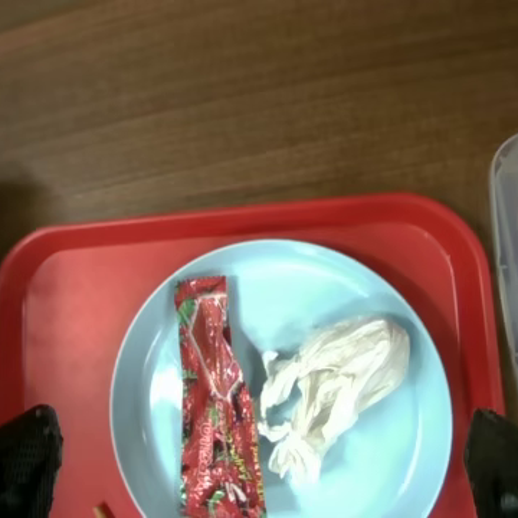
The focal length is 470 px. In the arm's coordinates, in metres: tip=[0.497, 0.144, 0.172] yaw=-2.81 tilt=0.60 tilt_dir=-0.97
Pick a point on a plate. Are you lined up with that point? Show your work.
Plate: at (300, 287)
Spot straight below the gripper: (316, 367)
Offset right in the image ≈ -0.009 m
Offset up in the image ≈ 0.043 m
Image right, in the arm's axes = (cos(yaw), sin(yaw)) = (cos(-2.81), sin(-2.81)) = (-0.946, -0.326)
Image up, in the arm's axes = (-sin(yaw), cos(yaw)) = (0.326, -0.946)
Move = offset right × image right + offset up × image up = -0.009 × (-0.946, -0.326) + 0.043 × (0.326, -0.946) = (0.023, -0.038) m
New position = tip + move = (0.497, 0.144) + (0.023, -0.038) = (0.520, 0.106) m
Length of the move = √(0.023² + (-0.038)²) = 0.044 m
Lined up (within 0.02 m)? 0.044 ≥ 0.02, so no
